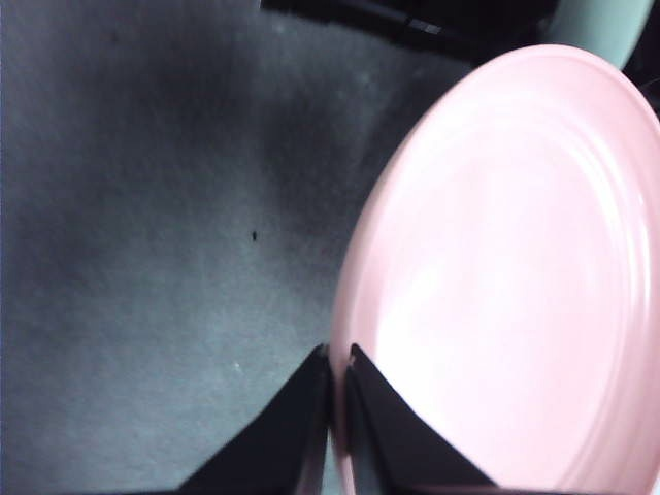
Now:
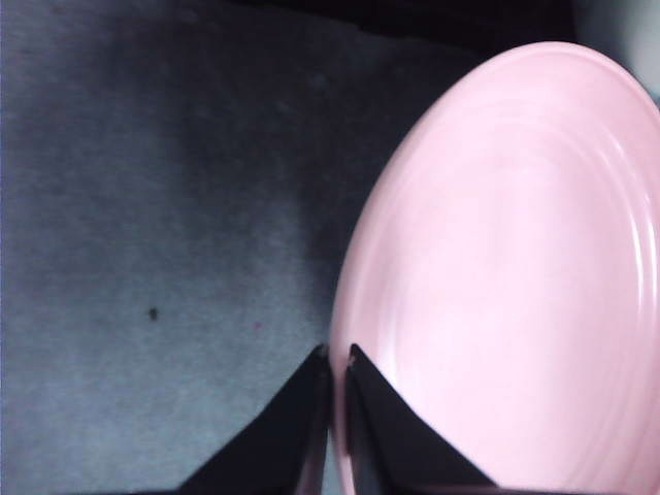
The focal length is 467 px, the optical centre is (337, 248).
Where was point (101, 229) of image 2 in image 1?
[219, 174]
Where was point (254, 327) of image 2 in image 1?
[320, 254]
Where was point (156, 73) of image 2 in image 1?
[256, 66]
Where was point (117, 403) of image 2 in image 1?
[227, 302]
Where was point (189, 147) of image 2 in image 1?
[277, 120]
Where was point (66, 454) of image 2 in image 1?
[192, 338]
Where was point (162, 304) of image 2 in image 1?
[259, 232]
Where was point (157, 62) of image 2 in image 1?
[257, 58]
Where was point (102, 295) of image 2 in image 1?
[219, 222]
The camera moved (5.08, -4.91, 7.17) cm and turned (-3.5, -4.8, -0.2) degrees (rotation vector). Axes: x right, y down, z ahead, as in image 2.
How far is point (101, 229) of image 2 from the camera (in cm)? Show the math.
In image 1: (219, 174)
Lens distortion: small
With the camera's turn undone = (219, 174) rotated by (3.5, 4.8, 0.2) degrees = (259, 146)
Parallax in x = 259 - 101 = 158 px
Pixels from centre = 259 - 337 = -78 px
Depth = (focal length · move right - pixels from centre · move ahead) / parallax = (467 · 5.08 - (-78) · 7.17) / 158 = (2372.36 - (-559.26)) / 158 = 2931.62 / 158 = 18.6 cm
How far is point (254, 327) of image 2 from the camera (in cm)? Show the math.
In image 1: (320, 254)
Lens distortion: small
With the camera's turn undone = (320, 254) rotated by (3.5, 4.8, 0.2) degrees = (359, 225)
Parallax in x = 359 - 254 = 105 px
Pixels from centre = 359 - 337 = 22 px
Depth = (focal length · move right - pixels from centre · move ahead) / parallax = (467 · 5.08 - 22 · 7.17) / 105 = (2372.36 - 157.74) / 105 = 2214.62 / 105 = 21.1 cm
